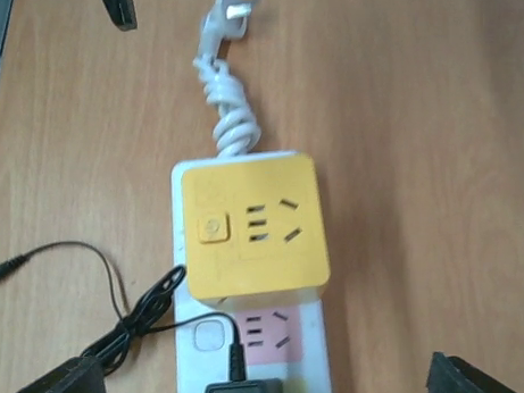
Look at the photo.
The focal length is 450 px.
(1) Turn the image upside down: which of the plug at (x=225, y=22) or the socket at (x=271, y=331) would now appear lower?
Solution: the plug
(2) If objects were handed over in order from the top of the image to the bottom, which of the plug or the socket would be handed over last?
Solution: the socket
